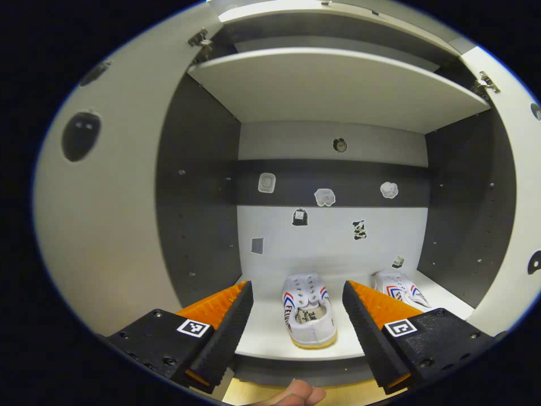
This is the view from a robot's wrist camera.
- What distance is the back wall at (333, 237) from the camera at? Measure in cm.
= 38.1
- How much further from the lens than the spot at (176, 126) is the spot at (337, 179)? Measure in cm.
= 19.3
- Could you estimate how far the spot at (391, 260) is from the camera? Measure in cm.
= 35.8
- For this image, determine the depth of the spot at (376, 295). Measure in cm.
= 9.9
- Distance of the spot at (383, 154) relative to the back wall at (333, 237)? Measure in cm.
= 25.3
- The spot at (299, 335) or the spot at (383, 154): which one is farther away from the camera?
= spot at (383, 154)
- How far does the camera sit from the spot at (240, 230)? Measure in cm.
= 41.0
